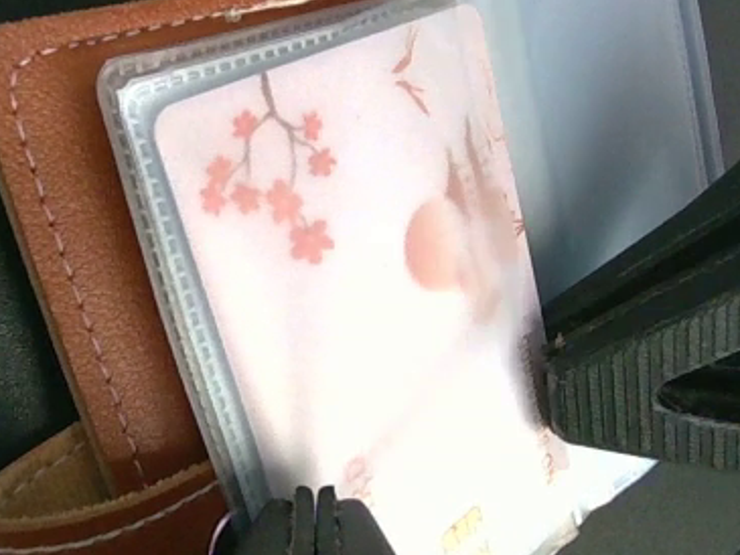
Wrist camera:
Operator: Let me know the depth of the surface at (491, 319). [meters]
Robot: Its depth is about 0.120 m.
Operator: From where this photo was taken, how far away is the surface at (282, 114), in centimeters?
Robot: 9.2 cm, roughly.
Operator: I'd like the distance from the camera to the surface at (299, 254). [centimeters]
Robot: It's 9.4 cm away.
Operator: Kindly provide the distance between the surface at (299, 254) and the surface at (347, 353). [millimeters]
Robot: It comes to 14 mm.
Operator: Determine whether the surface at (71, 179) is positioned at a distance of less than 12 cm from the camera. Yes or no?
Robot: yes
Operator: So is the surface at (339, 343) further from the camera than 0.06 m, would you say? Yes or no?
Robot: yes
